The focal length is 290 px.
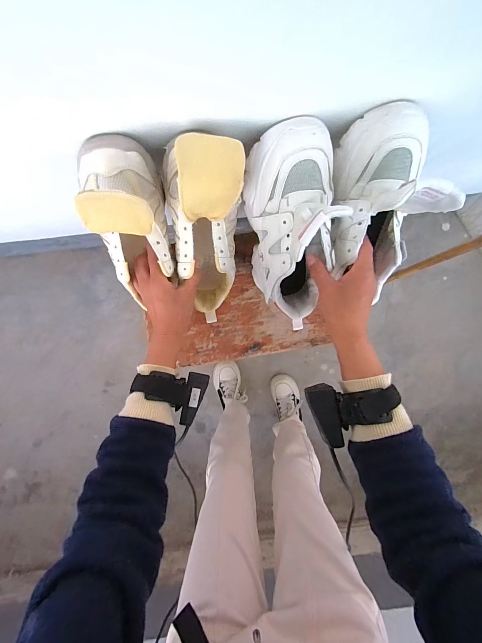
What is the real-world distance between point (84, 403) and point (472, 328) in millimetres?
1416

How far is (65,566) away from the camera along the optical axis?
23.3 cm

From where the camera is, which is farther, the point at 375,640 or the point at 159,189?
the point at 375,640

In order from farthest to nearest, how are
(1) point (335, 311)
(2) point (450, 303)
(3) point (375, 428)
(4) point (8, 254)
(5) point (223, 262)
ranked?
(2) point (450, 303) → (4) point (8, 254) → (5) point (223, 262) → (1) point (335, 311) → (3) point (375, 428)

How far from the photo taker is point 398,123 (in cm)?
29.0

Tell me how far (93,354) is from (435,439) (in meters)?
1.29

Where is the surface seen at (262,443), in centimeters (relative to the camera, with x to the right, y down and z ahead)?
(7.9, 44.8, 107.0)

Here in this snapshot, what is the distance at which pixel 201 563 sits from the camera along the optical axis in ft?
1.68

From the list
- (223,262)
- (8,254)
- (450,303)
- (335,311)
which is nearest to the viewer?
(335,311)

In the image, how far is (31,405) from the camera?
1.04 metres

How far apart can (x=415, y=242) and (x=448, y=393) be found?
1.877 feet

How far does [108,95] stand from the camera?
870mm

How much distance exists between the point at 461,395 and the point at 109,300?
4.365ft

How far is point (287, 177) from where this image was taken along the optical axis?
32.1 cm

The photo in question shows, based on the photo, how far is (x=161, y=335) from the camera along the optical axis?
0.39m

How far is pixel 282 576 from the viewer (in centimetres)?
49.5

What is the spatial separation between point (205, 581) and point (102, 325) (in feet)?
2.62

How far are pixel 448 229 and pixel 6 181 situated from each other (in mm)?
1555

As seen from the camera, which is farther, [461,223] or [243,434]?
[461,223]

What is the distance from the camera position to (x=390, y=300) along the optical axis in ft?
3.36

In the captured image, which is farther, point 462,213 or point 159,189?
point 462,213

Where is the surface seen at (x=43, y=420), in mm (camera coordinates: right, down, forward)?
(-706, 356, 1046)

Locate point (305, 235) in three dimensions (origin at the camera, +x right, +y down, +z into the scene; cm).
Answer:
(6.1, -8.2, 27.9)
